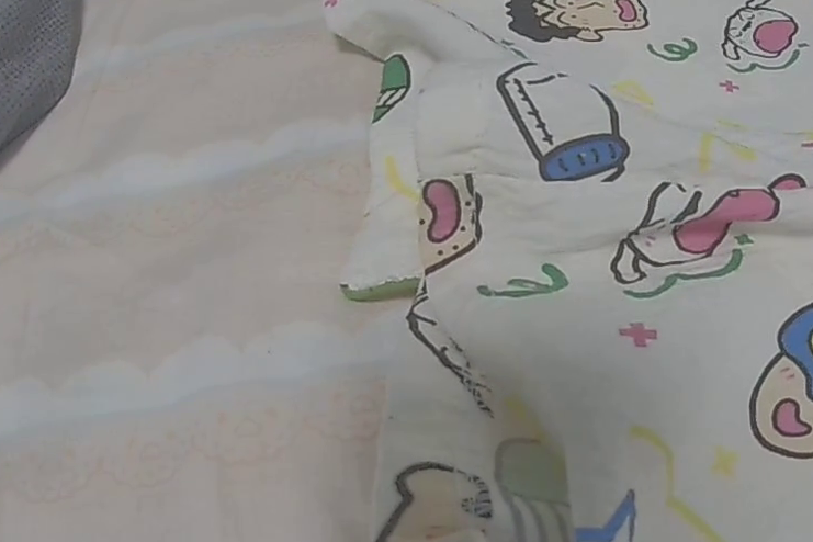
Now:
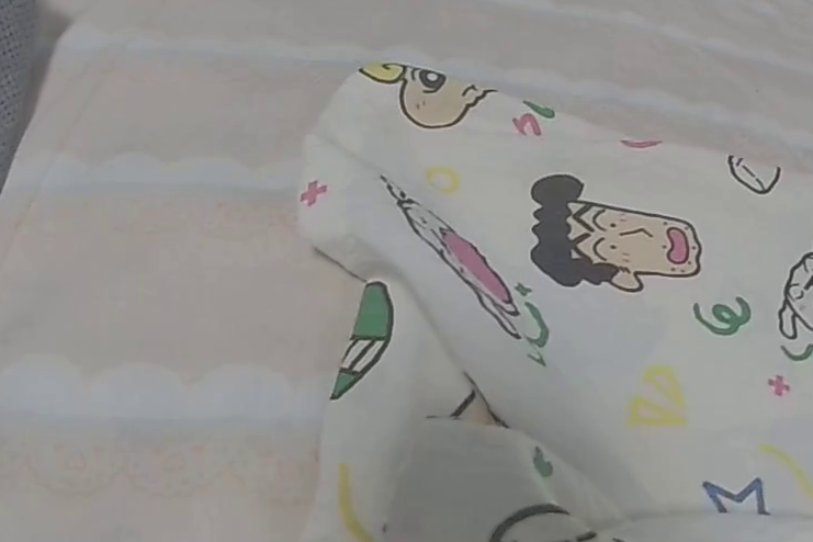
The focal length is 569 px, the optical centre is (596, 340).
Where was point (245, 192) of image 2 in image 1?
[275, 30]
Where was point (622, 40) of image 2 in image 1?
out of view
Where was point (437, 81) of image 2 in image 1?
out of view
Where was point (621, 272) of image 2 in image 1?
[583, 30]
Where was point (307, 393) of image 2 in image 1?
[353, 124]
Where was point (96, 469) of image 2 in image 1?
[192, 207]
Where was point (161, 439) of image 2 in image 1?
[243, 176]
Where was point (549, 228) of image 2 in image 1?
[519, 11]
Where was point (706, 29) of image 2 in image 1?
out of view
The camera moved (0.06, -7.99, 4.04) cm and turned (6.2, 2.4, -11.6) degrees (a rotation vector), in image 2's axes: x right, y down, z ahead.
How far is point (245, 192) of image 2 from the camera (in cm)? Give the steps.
In image 1: (275, 30)
Lens distortion: too large to triangulate
Estimated depth ~ 16.0 cm
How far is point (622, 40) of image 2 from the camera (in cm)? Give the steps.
In image 1: out of view, so can't triangulate
Estimated depth ~ 27.7 cm
